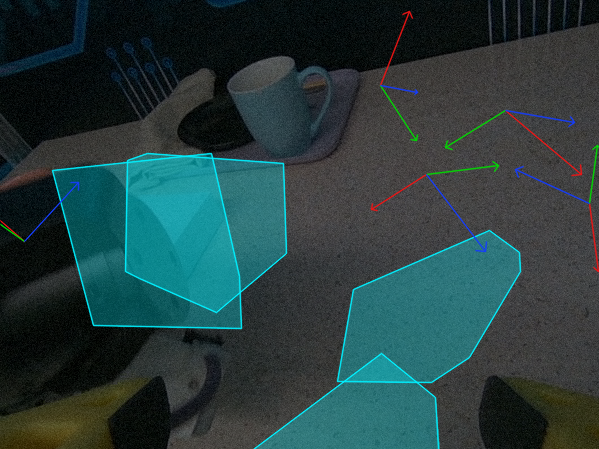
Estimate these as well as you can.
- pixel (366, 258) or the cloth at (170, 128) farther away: The cloth at (170, 128).
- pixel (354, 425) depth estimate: 293 mm.
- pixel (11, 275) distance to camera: 149 mm.
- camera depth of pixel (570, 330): 289 mm.
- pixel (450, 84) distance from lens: 571 mm.
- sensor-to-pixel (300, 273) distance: 414 mm.
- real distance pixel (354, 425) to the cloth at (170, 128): 522 mm.
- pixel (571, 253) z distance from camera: 331 mm.
